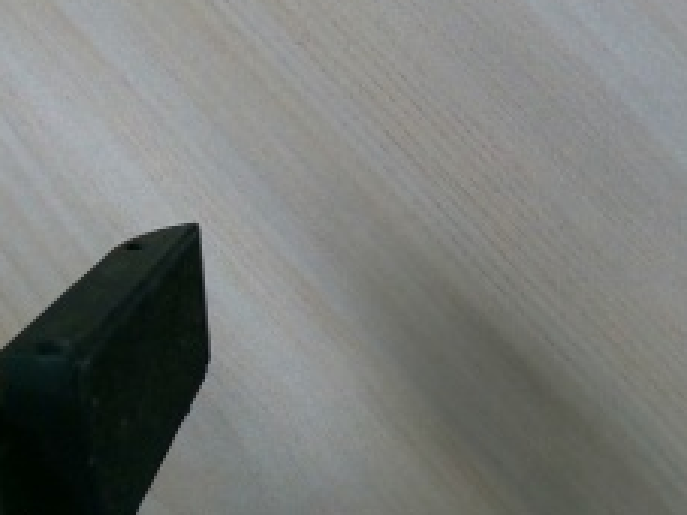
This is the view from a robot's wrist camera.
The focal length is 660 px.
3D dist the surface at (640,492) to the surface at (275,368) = 8.6 centimeters
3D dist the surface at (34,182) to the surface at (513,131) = 11.3 centimeters
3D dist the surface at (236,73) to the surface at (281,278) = 4.9 centimeters
